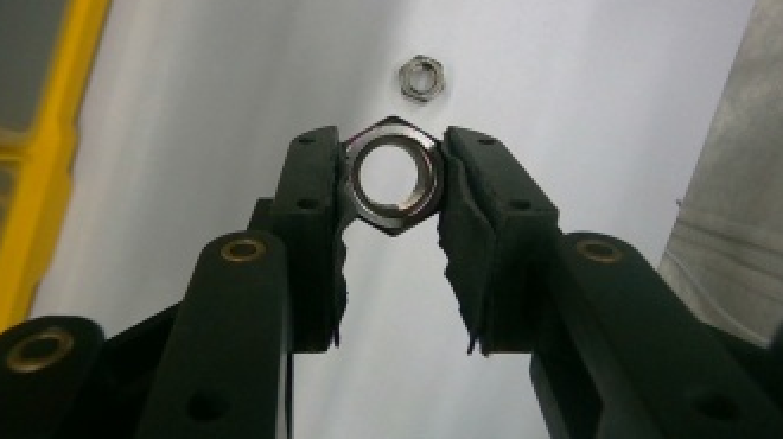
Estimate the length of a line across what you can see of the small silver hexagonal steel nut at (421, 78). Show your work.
Real size ≈ 2.0 cm
Opposite edges: (402, 81), (442, 75)
Size in pixels = √((442 - 402)² + (81 - 75)²) = 40 px
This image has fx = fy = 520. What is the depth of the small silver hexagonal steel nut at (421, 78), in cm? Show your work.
Distance from the camera = focal length × real size / size in pixels = 520 × 2.0 / 40 = 26.0 cm
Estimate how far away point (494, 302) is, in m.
0.084
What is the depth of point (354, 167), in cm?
10.0
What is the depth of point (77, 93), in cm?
25.8
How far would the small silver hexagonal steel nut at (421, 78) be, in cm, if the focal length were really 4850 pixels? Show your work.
Distance from the camera = focal length × real size / size in pixels = 4850 × 2.0 / 40 = 242.5 cm
